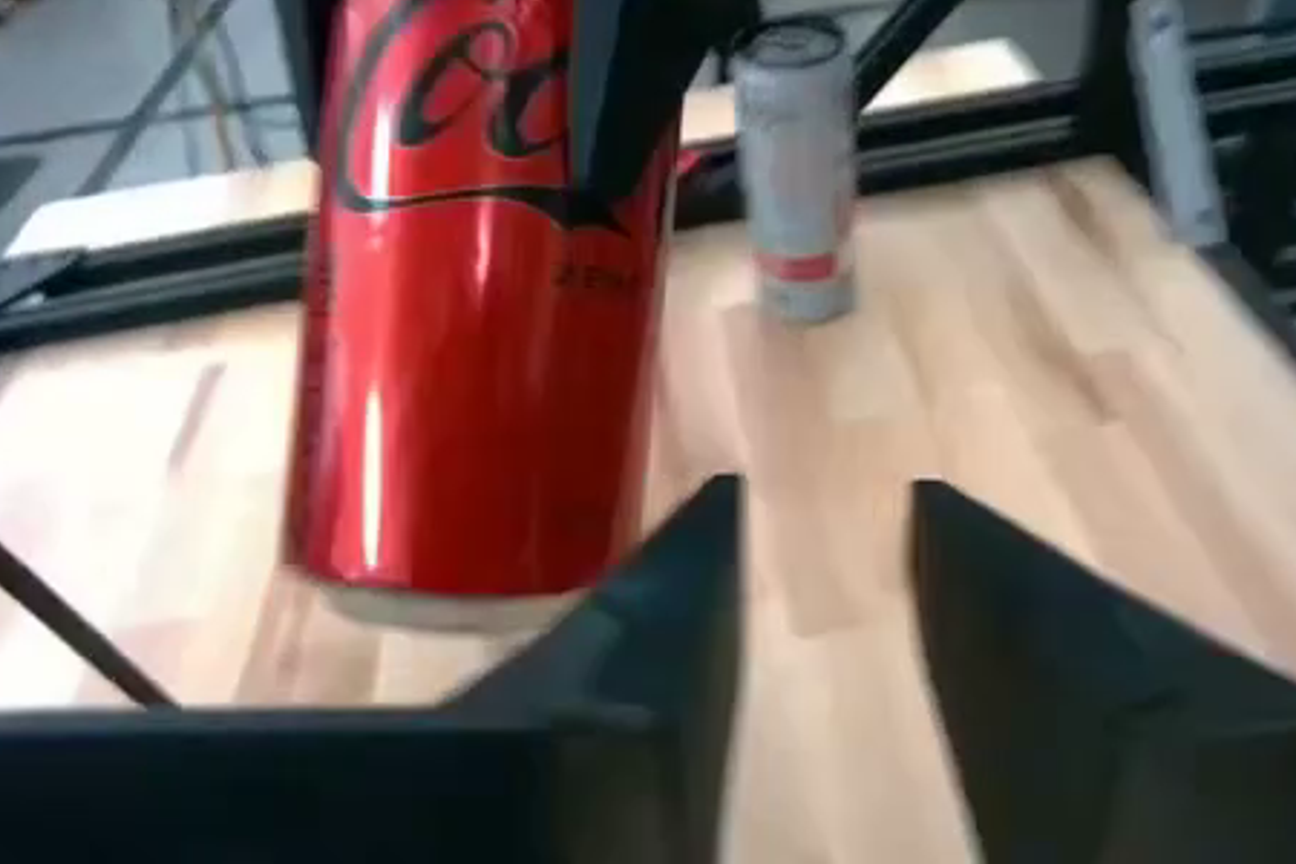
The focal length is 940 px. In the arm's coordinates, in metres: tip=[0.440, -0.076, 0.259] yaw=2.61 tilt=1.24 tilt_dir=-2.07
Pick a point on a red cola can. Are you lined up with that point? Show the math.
Red cola can: at (482, 269)
Going straight down, the gripper lands: below the picture
Gap right in the picture: about -0.052 m
Gap up in the picture: about 0.051 m
Picture right, in the arm's axes = (cos(yaw), sin(yaw)) = (cos(2.61), sin(2.61)) = (-0.862, 0.507)
Picture up, in the arm's axes = (-sin(yaw), cos(yaw)) = (-0.507, -0.862)
Move = gap right * picture right + gap up * picture up = -0.052 * (-0.862, 0.507) + 0.051 * (-0.507, -0.862) = (0.019, -0.070) m
New position = tip + move = (0.440, -0.076) + (0.019, -0.070) = (0.459, -0.146) m
Distance to move = sqrt(0.019^2 + (-0.070)^2) = 0.073 m
Lined up (within 0.02 m)? 0.073 >= 0.02, so no
